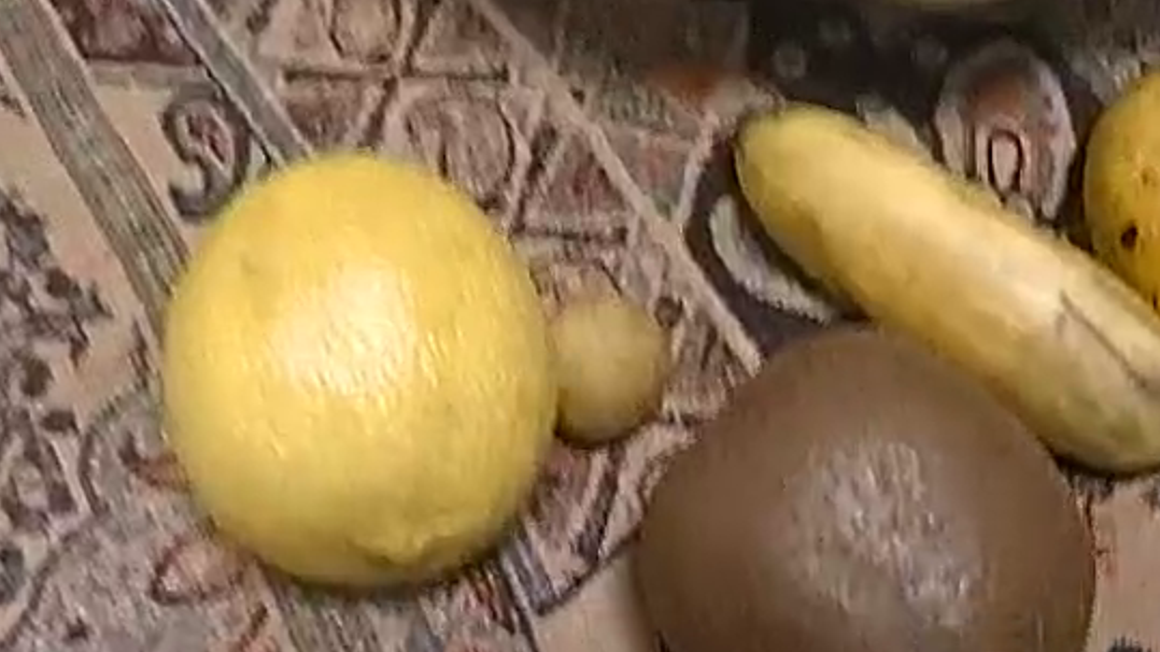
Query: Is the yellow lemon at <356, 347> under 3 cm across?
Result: No
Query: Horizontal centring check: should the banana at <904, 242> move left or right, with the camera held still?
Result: Left
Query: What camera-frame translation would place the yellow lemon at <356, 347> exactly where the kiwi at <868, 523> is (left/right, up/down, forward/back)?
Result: Right by 6.1 cm, down by 2.1 cm, back by 1.2 cm
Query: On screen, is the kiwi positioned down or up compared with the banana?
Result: Down
